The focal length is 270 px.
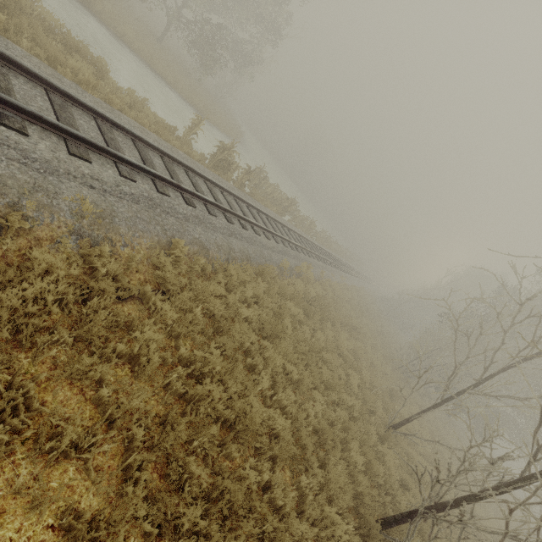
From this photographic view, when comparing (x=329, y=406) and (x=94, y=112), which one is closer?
(x=94, y=112)

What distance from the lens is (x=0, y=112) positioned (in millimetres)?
4199

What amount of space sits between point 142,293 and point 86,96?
604 cm

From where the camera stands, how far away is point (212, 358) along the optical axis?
4.79 metres

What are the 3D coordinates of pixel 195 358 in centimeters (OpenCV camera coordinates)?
(-137, 159, 490)

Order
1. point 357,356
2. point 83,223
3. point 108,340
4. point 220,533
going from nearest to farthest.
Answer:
1. point 220,533
2. point 108,340
3. point 83,223
4. point 357,356

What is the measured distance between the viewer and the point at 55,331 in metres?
3.35

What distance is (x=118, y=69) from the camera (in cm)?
1305

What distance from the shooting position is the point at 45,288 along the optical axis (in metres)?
3.55

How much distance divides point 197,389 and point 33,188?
3.97 m

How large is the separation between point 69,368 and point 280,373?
508 cm

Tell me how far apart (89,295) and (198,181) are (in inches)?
249

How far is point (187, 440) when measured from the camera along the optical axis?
4.09 meters

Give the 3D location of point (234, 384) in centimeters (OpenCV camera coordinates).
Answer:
(-73, 224, 538)

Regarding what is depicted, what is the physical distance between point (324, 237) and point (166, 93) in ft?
67.3

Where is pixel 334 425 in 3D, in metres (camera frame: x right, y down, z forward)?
(1.78, 4.35, 7.62)

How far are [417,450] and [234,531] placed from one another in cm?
1195

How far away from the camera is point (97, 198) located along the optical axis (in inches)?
200

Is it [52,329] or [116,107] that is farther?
[116,107]

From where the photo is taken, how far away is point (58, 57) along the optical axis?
23.9 ft

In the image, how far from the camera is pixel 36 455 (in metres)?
2.65

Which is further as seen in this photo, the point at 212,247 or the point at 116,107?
the point at 116,107

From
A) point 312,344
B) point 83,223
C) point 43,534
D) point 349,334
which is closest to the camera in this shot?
point 43,534
